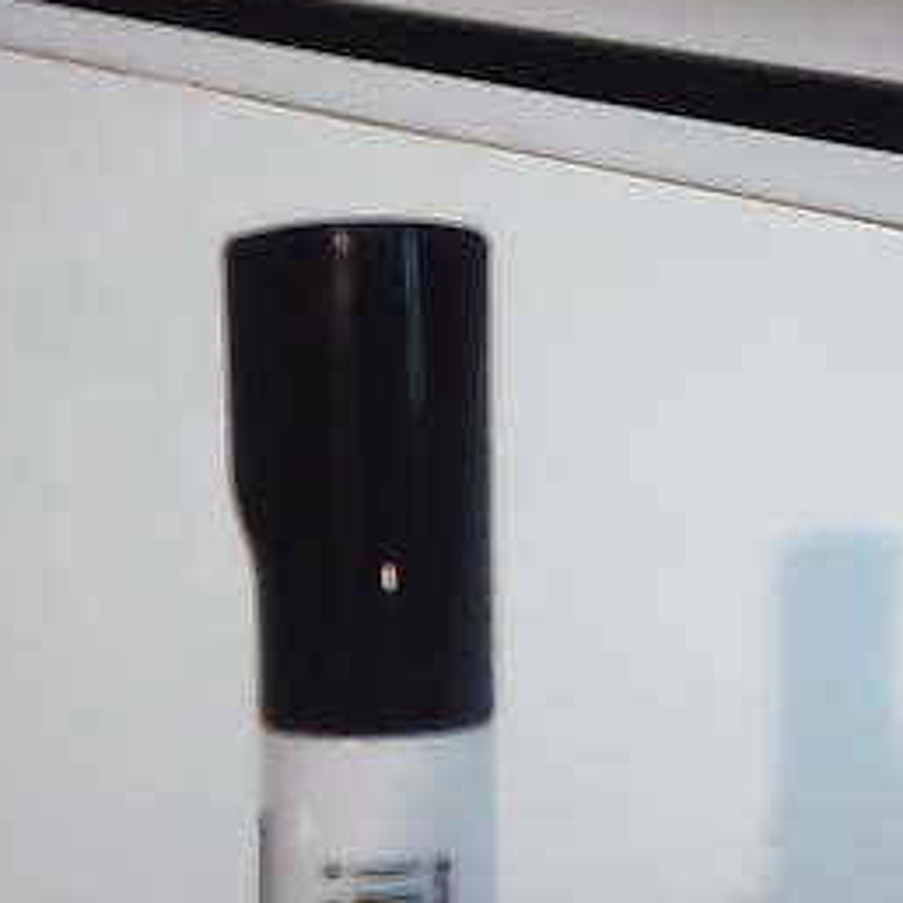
**Question:** Guess the length of the black cap.
A. 4.9 cm B. 3.1 cm
**Answer:** B

**Question:** What's the grasp width for the black cap?
A. 2.9 cm B. 10.3 cm C. 5.5 cm D. 1.6 cm
**Answer:** D

**Question:** Range to the black cap?
A. 9.7 cm B. 5.3 cm
**Answer:** A

